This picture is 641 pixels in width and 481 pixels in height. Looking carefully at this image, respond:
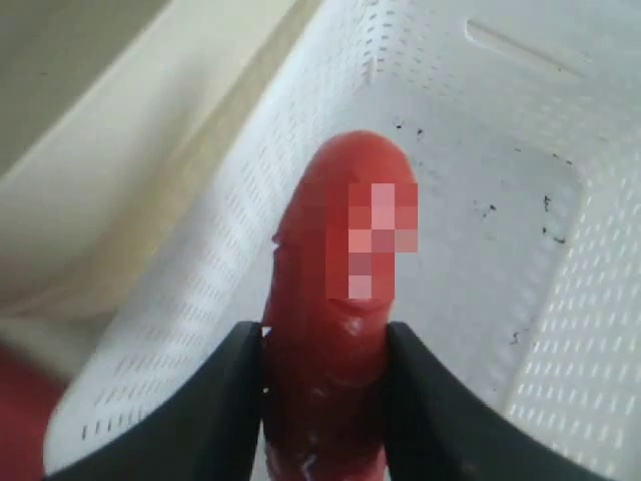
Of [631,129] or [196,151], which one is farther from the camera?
[631,129]

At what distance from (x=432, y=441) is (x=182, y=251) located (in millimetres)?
94

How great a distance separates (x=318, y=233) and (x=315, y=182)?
0.036 ft

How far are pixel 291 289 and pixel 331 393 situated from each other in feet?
0.070

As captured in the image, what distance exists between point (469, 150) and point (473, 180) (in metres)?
0.016

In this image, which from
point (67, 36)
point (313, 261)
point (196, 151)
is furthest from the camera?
point (67, 36)

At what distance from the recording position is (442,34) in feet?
0.683

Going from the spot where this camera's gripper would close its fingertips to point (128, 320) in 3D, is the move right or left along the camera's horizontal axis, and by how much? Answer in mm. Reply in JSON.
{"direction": "left", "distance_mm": 52}

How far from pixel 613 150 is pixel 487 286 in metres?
0.079

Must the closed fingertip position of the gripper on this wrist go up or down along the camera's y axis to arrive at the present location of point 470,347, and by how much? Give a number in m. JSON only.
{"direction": "down", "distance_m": 0.022}

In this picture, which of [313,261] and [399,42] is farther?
[399,42]

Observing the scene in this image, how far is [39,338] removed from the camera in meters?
0.214

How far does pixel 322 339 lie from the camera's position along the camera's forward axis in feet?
0.314

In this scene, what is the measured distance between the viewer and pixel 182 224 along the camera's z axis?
14.2cm

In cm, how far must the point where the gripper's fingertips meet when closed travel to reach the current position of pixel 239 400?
3.8

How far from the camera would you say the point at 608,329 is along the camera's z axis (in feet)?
0.574

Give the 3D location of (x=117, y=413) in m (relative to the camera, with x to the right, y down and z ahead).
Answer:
(-0.057, 0.055, 0.142)

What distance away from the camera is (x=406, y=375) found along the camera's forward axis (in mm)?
90

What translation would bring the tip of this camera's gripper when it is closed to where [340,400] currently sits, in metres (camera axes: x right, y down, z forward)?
(0.002, -0.004, -0.038)

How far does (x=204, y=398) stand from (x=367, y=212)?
4.3 centimetres

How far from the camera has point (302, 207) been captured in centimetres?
10.0

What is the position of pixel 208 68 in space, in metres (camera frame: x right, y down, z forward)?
(-0.030, -0.041, 0.134)

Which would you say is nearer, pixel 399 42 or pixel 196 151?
pixel 196 151

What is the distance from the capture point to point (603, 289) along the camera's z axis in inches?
7.43

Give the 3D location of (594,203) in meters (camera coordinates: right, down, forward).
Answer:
(0.124, -0.008, 0.224)

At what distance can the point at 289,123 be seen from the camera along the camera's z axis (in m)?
0.184

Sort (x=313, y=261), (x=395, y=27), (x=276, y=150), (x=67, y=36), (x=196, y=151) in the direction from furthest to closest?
(x=67, y=36) > (x=395, y=27) > (x=276, y=150) > (x=196, y=151) > (x=313, y=261)
